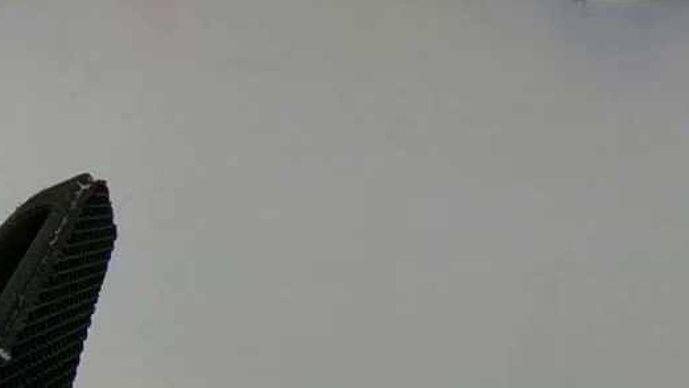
**Question:** Find the real distance, not the image one, between the surface at (359, 222) and the surface at (516, 97).
**Answer:** As the crow flies, the surface at (359, 222) to the surface at (516, 97) is 12.7 centimetres.

**Question:** Which is at a greater distance from the camera, the surface at (449, 137) or the surface at (161, 31)?
**Answer:** Ranking the surface at (449, 137) and the surface at (161, 31) by depth, the farther comes out as the surface at (161, 31).

**Question:** Could you tell me how far apart the surface at (628, 260) and the surface at (449, 137) really are?
**Answer:** Between the surface at (628, 260) and the surface at (449, 137), the distance is 10.8 centimetres.

